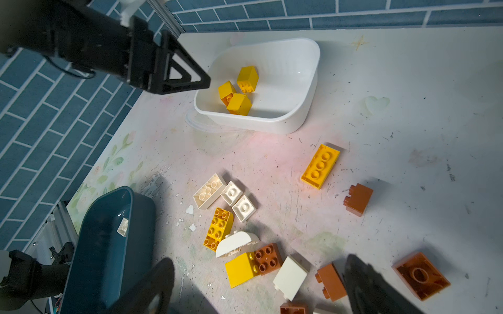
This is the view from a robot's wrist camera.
width of the yellow lego near column 325, row 157: 3.2 centimeters.
viewer distance to the white container near column 285, row 60: 36.0 centimeters.
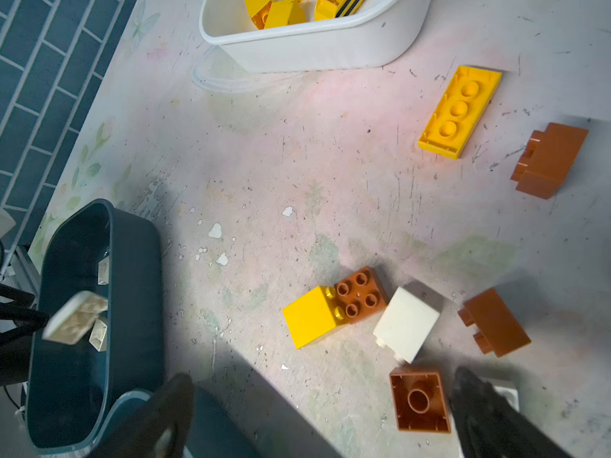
viewer distance to the yellow lego near column 473, row 84: 20.4 centimeters.
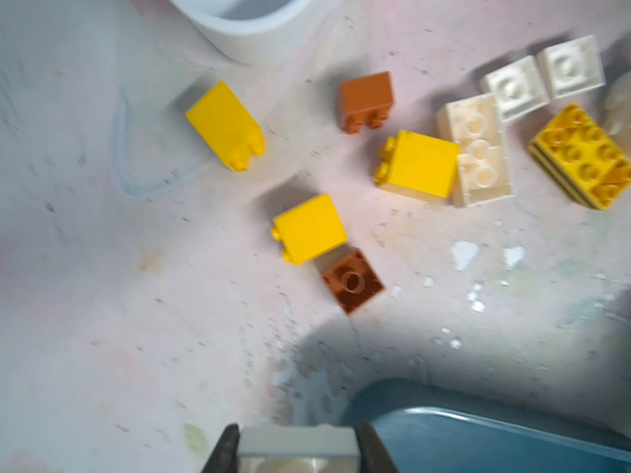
viewer distance to the yellow brick near column 218, row 115: 20.8 centimeters.
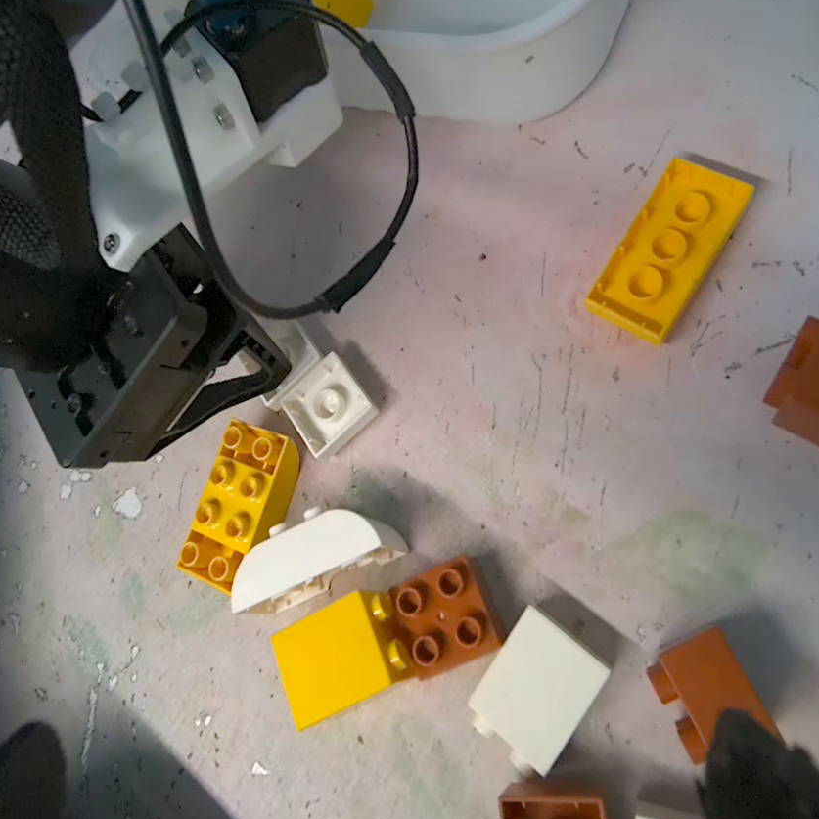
viewer distance to the yellow lego near column 653, row 275: 25.0 centimeters.
